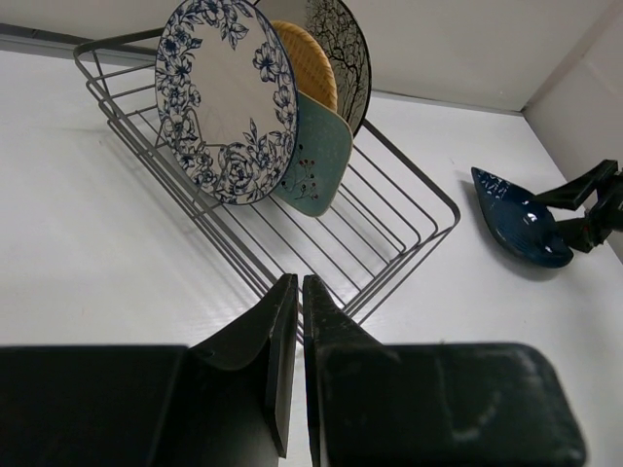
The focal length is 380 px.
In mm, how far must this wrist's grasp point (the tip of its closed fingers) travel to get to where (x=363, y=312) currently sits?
330

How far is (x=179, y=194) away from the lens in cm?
45.4

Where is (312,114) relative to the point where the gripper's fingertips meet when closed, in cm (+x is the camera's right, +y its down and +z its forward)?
(0.4, -14.7, 25.0)

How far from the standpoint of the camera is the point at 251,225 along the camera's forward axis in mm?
475

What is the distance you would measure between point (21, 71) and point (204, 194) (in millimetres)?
286

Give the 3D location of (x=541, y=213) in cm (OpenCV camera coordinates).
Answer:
(39.4, -4.4, 65.4)

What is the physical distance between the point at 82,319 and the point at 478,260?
523 millimetres

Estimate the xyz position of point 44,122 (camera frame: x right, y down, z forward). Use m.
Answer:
(-0.326, -0.141, 0.455)

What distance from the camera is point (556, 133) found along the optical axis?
2.847 feet

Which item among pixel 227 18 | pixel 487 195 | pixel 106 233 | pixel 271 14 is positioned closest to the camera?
pixel 227 18

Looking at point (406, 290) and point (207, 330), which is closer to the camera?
point (207, 330)

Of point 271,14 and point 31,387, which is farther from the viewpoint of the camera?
point 271,14

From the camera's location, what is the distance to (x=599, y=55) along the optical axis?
2.549 ft

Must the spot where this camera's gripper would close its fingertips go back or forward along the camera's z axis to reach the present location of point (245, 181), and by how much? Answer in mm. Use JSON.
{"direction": "forward", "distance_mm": 280}

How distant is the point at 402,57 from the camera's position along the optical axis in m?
0.711

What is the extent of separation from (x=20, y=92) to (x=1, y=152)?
99mm

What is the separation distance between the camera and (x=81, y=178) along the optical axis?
433 millimetres

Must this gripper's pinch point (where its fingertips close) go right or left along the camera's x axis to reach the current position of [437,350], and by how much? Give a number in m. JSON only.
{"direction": "right", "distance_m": 0.017}

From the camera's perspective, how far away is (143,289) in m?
0.392

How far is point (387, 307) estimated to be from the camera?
0.480 m

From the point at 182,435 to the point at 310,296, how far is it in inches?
3.00

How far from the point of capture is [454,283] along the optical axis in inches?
21.21

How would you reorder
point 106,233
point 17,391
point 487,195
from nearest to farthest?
1. point 17,391
2. point 106,233
3. point 487,195

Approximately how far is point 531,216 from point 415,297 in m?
0.302

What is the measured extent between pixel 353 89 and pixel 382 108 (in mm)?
287

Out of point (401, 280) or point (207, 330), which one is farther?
point (401, 280)

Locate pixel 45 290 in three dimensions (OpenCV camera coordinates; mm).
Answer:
(-256, 49, 358)
